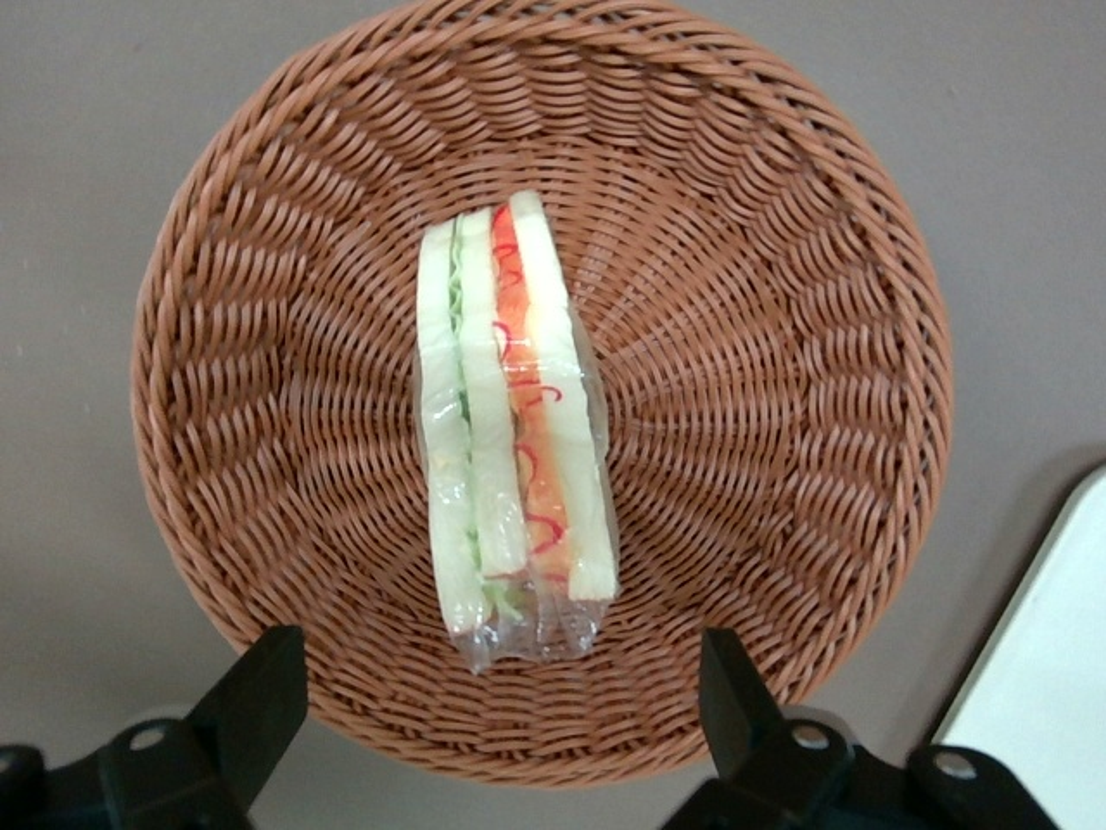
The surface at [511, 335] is 82 mm above the work surface.
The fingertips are 139 mm off the work surface.
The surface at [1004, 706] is 0 mm above the work surface.
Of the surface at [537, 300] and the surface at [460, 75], the surface at [537, 300] is higher.
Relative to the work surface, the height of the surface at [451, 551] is 123 mm.
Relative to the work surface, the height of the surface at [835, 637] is 56 mm.
